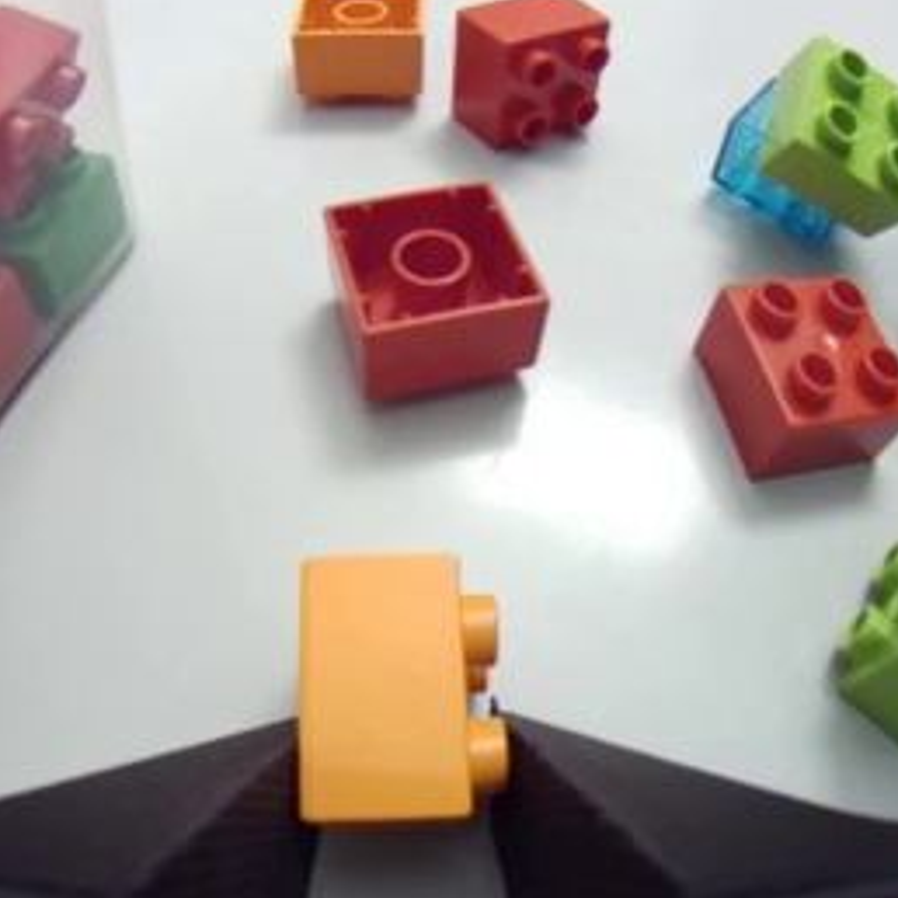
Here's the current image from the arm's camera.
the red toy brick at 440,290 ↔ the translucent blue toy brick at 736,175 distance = 86 millimetres
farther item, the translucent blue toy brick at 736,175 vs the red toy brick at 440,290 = the translucent blue toy brick
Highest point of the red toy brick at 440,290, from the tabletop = 23 millimetres
